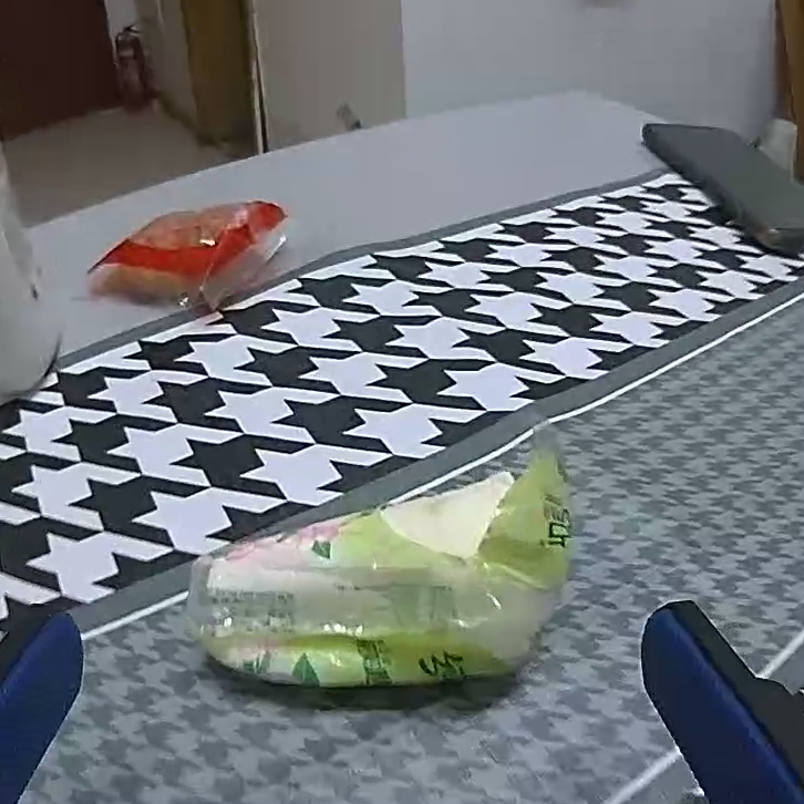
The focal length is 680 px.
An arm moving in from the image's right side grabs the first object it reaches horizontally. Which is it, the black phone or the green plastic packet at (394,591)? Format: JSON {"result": "the black phone"}
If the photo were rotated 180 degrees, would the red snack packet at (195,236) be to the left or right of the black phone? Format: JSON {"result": "right"}
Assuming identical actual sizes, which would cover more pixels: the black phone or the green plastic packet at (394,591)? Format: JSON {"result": "the green plastic packet"}
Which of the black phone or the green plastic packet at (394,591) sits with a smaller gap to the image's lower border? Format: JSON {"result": "the green plastic packet"}
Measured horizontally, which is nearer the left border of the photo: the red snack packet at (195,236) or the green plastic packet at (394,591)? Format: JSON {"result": "the red snack packet"}
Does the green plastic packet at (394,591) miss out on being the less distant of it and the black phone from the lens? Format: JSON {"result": "no"}
